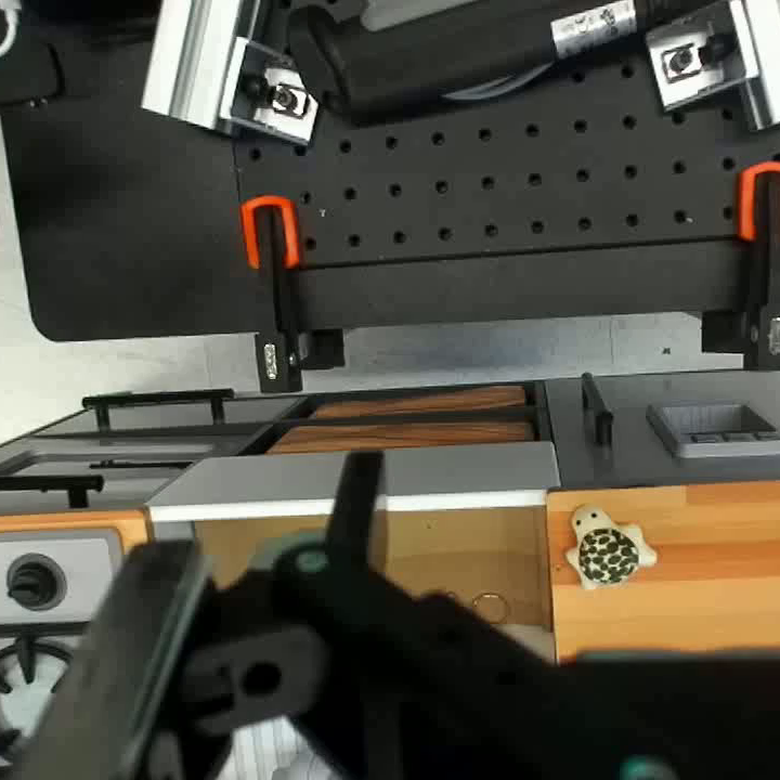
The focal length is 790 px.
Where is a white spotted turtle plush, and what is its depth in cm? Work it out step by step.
Location: (614, 554)
Opposite edges: (583, 506), (625, 580)
Size in the image = √((625 − 583)² + (580 − 506)²) = 85 px
Physical size ≈ 6.5 cm
Depth = focal length × physical size ÷ size in the image = 790 × 6.5 ÷ 85 = 60.4 cm
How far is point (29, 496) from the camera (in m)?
0.761
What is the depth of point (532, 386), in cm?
119.4
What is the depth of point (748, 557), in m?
0.614
